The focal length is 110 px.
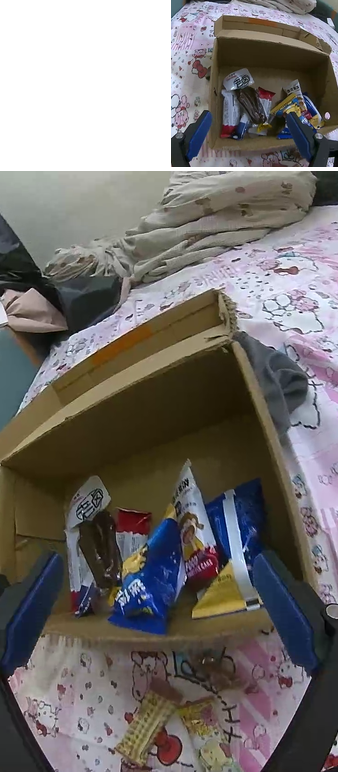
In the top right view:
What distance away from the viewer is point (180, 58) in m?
0.283

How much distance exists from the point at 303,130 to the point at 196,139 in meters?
0.081

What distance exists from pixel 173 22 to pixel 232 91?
0.440m

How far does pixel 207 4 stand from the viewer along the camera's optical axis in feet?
1.828

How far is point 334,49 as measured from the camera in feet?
1.921

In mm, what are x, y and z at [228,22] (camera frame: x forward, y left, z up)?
(316, 81, 192)

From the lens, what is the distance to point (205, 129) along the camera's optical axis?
89mm

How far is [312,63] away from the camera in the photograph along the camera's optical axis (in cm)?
28.4

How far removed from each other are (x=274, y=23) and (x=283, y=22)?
295mm

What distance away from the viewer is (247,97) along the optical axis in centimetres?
24.4

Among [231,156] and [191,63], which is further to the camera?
[191,63]

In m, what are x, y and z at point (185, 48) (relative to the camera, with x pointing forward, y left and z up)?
(0.321, 0.232, 0.117)

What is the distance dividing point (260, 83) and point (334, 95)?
0.194 m

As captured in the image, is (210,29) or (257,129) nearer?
(257,129)

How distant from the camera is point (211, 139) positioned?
0.439ft

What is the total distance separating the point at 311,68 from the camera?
12.27 inches

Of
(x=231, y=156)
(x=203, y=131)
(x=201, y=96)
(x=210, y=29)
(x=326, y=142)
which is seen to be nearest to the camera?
(x=326, y=142)

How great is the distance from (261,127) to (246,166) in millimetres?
93

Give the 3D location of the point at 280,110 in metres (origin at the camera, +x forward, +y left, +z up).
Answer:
(0.231, -0.056, -0.056)

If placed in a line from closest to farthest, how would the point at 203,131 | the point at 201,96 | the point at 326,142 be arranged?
the point at 326,142
the point at 203,131
the point at 201,96

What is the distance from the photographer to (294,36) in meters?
0.381

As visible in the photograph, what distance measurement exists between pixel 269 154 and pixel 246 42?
23.8 cm

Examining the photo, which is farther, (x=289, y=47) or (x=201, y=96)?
(x=201, y=96)
